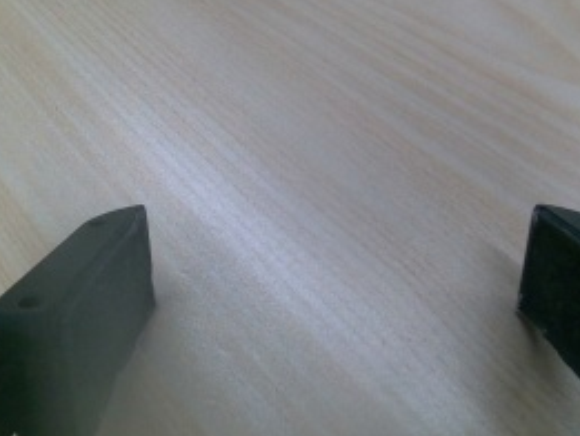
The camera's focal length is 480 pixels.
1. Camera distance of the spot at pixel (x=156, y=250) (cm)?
Roughly 11.1 centimetres from the viewpoint.
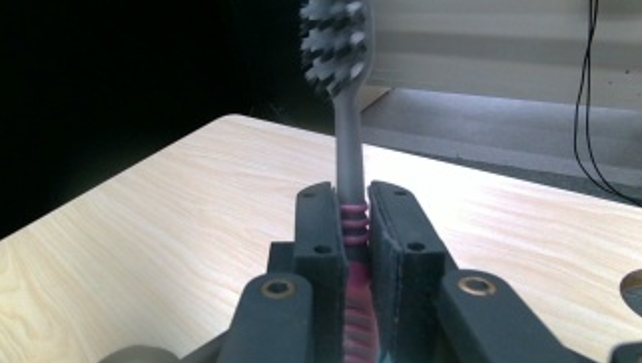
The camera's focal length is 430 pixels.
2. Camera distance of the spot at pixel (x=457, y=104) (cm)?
Roughly 199.0 centimetres from the viewpoint.
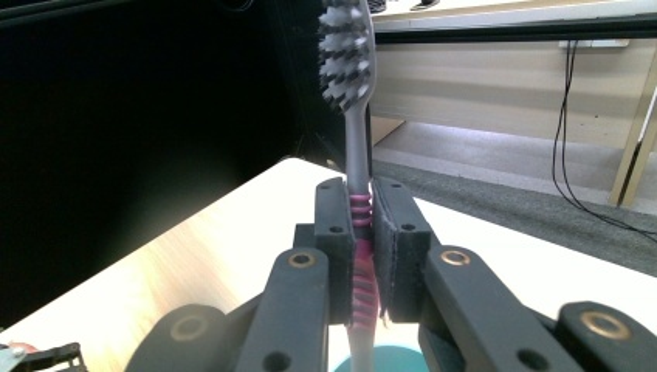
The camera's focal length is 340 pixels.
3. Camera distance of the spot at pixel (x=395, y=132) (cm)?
Roughly 213.7 centimetres from the viewpoint.
